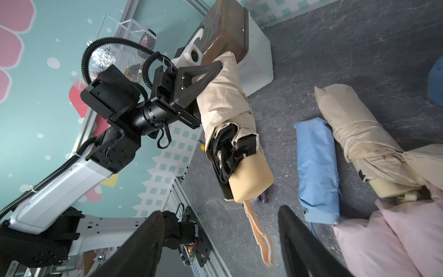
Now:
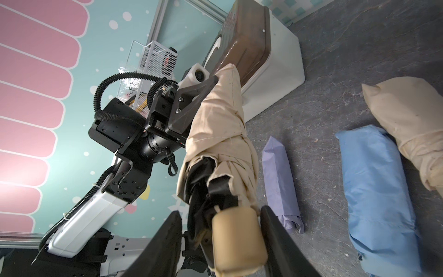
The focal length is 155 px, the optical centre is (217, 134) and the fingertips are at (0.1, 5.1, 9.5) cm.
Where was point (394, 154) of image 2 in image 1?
[331, 139]
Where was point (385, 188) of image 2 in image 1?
[323, 162]
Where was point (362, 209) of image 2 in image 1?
[308, 178]
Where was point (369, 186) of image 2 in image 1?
[314, 161]
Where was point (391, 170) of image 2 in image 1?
[328, 150]
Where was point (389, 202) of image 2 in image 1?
[325, 171]
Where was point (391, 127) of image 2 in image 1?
[330, 119]
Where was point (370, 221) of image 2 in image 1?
[312, 185]
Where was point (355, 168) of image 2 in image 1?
[306, 149]
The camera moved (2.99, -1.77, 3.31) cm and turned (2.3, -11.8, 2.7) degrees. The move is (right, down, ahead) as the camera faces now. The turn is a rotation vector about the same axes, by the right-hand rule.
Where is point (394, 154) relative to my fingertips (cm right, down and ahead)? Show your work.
Match in image 1: (331, 139)
Lens distortion: small, but non-square pixels can throw off triangulation
Estimated depth ≈ 20.1 cm
Right of the camera ≈ 23.1 cm
Down from the camera ≈ 2.5 cm
Offset = (right, down, depth) - fingertips = (23.1, 2.5, 20.1) - (0.1, 5.1, 9.5) = (23.0, -2.6, 10.6) cm
Between the fingers? no
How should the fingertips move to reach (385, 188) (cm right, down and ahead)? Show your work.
Match in image 1: (323, 162)
Lens distortion: small
With the camera's turn undone = (323, 162) rotated by (-2.3, 11.8, -2.7) degrees = (381, 168)
Shift in y = 168 - 188 = -20 px
Pixels from centre = 168 - 134 = 34 px
Depth = (focal length × move down - pixels from centre × move ahead) / shift = (155 × (-1.77) - 34 × 3.31) / (-20) = (-274.35 - 112.54) / (-20) = -386.89 / (-20) = 19.3 cm
Right of the camera ≈ 21.0 cm
Down from the camera ≈ 6.4 cm
Offset = (right, down, depth) - fingertips = (21.0, 6.4, 19.3) - (0.1, 5.1, 9.5) = (20.9, 1.3, 9.8) cm
Between the fingers? no
